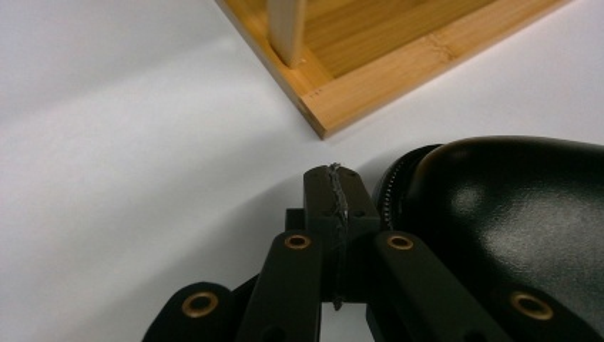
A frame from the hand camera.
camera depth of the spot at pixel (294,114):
6 inches
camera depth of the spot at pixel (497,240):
3 inches
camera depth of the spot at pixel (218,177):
5 inches
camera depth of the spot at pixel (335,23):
6 inches
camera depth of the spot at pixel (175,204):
5 inches
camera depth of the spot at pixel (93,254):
5 inches
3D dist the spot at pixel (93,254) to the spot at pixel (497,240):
5 inches
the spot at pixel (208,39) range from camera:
6 inches
